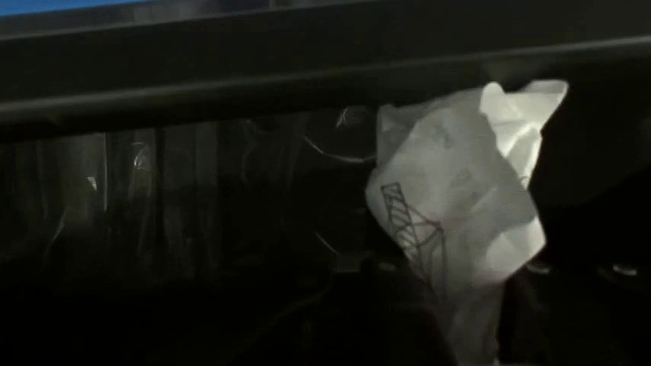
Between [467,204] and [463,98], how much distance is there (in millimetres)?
26

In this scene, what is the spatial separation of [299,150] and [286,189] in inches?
1.47

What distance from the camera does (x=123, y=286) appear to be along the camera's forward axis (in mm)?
488

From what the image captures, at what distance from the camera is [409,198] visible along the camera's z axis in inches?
5.47

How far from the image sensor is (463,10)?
0.132m

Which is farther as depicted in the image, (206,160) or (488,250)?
(206,160)

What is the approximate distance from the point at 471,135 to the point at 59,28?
0.329 ft

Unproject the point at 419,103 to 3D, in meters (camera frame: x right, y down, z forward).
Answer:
(0.023, -0.020, 0.141)

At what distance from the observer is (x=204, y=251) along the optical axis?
502 millimetres

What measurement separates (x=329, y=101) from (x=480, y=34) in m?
0.038

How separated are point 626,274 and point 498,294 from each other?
0.027m

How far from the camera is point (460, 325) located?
133mm

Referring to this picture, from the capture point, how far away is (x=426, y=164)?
0.453 ft

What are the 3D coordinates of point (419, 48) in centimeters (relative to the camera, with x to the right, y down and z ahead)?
(2.2, -3.1, 12.9)

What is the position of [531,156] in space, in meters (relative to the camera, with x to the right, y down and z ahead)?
(0.048, -0.006, 0.133)

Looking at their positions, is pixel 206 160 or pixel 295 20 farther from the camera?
pixel 206 160

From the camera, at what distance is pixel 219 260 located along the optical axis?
0.502 meters

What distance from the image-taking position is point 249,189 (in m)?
0.506

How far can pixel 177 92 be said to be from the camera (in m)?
0.126

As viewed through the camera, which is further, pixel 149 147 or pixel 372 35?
pixel 149 147

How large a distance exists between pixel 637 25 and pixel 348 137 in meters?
0.386
